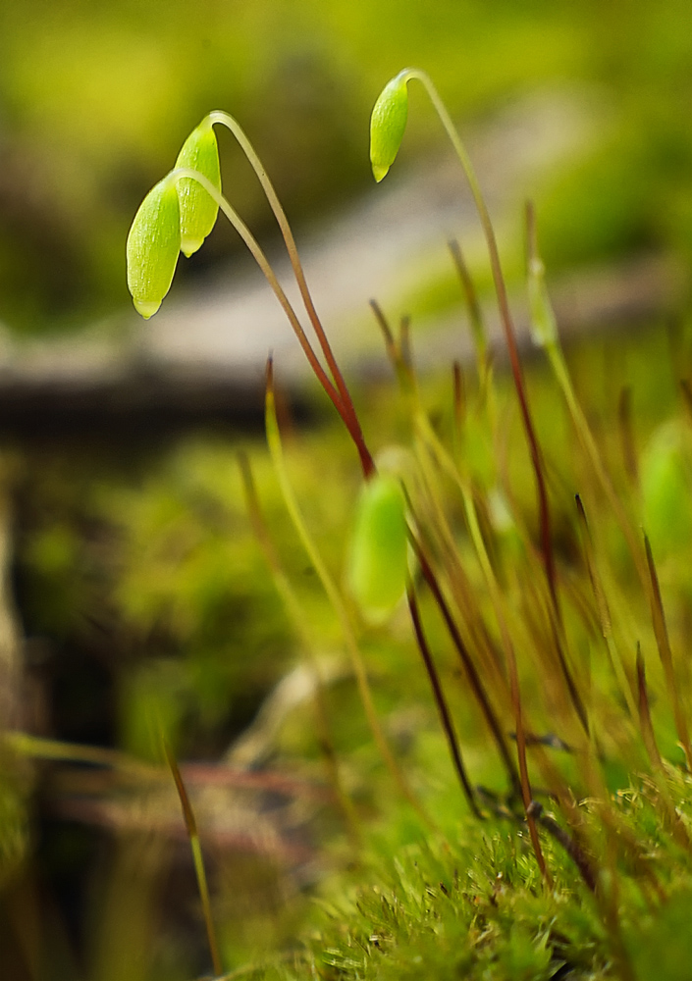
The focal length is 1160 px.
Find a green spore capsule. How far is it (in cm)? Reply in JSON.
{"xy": [378, 548], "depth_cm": 2.6}
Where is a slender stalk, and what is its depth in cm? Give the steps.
Location: (505, 324)
Opposite edges: (426, 73), (556, 610)
Apparent size = √((556 - 426)² + (610 - 73)²) = 553 px
Actual size ≈ 1.4 cm
Distance = focal length · actual size / apparent size = 1160 · 1.4 / 553 = 2.9 cm
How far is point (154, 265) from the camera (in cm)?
2.8
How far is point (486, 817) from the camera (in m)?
0.031
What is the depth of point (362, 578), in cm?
2.6
